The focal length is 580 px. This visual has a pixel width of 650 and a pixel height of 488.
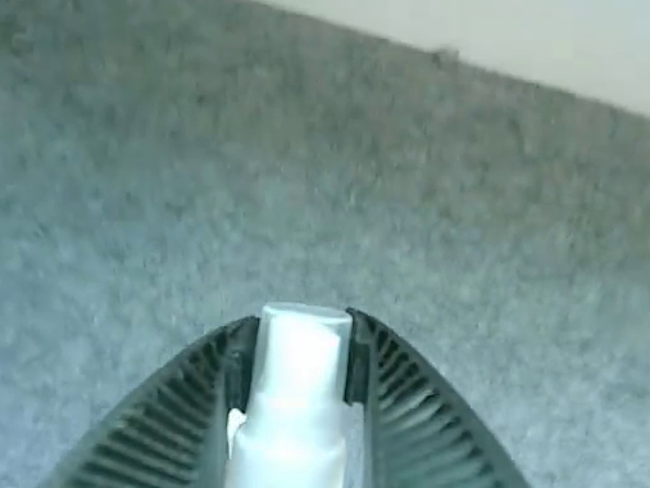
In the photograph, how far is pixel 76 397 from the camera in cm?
24.7

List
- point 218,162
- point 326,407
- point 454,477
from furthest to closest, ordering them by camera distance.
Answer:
point 218,162 → point 326,407 → point 454,477

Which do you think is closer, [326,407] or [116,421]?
[116,421]

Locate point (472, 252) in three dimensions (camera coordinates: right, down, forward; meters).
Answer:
(0.072, 0.004, 0.285)

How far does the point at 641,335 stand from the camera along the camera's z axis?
0.923 ft

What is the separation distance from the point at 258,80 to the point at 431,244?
12.3cm

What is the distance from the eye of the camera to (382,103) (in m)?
0.302

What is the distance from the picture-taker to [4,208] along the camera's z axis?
0.267 m

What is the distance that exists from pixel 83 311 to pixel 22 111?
107 mm

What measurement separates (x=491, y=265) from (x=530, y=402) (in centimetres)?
6.5

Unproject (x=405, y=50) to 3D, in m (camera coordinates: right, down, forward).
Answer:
(0.044, -0.105, 0.313)

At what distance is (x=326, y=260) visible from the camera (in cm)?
27.6

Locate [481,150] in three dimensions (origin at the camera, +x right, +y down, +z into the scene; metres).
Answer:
(0.081, -0.048, 0.300)

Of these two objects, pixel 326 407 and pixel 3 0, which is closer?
pixel 326 407

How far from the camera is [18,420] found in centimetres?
24.2

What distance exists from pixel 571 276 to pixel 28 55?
29.3 centimetres

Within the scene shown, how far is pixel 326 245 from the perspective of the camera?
10.95 inches

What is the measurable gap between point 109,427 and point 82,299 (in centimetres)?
18.3

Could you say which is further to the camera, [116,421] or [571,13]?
[571,13]

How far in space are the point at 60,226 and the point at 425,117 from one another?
188 millimetres

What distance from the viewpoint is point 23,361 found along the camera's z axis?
24.9cm

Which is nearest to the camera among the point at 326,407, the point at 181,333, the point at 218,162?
the point at 326,407

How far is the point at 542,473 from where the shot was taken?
0.846ft
